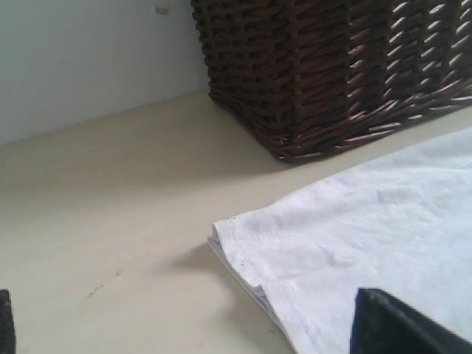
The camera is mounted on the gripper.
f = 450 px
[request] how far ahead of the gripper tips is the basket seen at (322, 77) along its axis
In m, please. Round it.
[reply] Approx. 0.33 m
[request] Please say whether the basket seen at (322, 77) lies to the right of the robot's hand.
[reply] Yes
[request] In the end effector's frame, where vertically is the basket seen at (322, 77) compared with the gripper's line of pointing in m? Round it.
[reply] Up by 0.03 m
